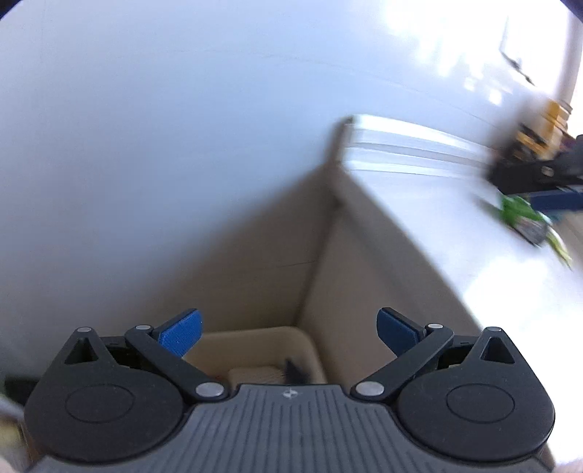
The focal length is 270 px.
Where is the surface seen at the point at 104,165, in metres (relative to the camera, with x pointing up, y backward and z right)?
(0.072, -0.182, -0.162)

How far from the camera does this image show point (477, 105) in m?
0.287

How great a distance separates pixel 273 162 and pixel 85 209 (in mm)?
193

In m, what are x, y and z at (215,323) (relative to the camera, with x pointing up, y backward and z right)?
(-0.120, -0.399, -0.119)

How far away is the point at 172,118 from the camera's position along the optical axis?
0.603ft

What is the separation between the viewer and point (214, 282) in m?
0.336

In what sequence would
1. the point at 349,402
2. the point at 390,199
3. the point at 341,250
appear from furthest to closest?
the point at 341,250 → the point at 390,199 → the point at 349,402

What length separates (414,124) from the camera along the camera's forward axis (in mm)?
276

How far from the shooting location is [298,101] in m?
0.215

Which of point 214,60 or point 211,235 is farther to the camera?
point 211,235

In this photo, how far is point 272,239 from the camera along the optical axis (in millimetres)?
323

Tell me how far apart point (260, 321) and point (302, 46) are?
1.324 feet

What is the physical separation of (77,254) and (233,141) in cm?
20.8

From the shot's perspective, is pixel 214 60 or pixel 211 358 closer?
pixel 214 60

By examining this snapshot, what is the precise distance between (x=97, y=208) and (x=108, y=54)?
0.143 m

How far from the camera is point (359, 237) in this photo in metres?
0.306

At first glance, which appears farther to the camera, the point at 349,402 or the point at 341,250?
the point at 341,250

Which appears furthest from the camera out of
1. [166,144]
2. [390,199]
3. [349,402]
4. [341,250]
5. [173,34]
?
[341,250]

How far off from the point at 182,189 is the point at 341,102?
174 mm

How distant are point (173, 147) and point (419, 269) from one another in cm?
23.2

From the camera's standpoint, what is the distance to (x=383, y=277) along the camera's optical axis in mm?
277

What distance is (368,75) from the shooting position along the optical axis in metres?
0.215

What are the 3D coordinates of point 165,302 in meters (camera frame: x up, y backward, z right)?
(-0.074, -0.326, -0.169)
